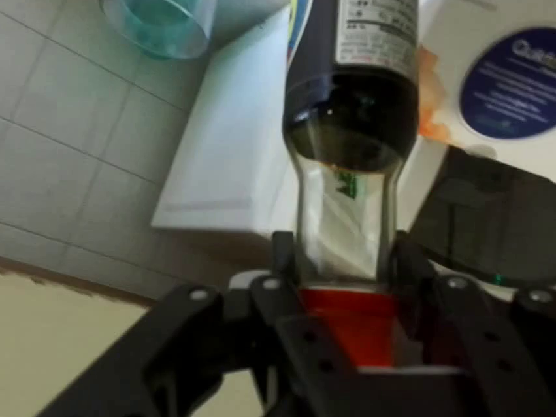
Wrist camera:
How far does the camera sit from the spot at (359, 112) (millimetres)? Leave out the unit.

150

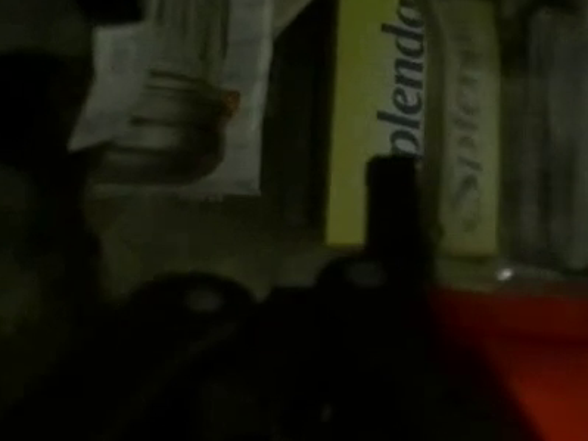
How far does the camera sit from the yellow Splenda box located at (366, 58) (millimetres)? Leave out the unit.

326

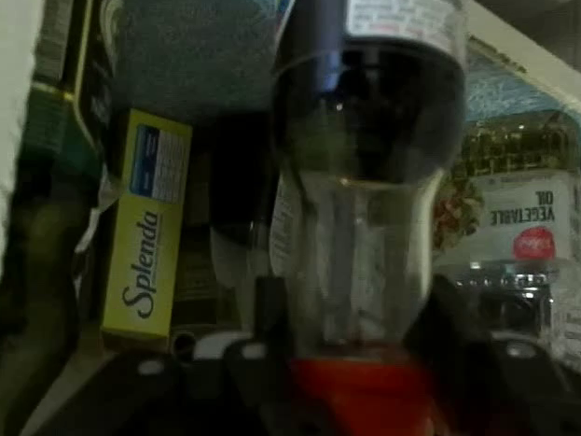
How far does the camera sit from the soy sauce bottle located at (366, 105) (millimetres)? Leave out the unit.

151

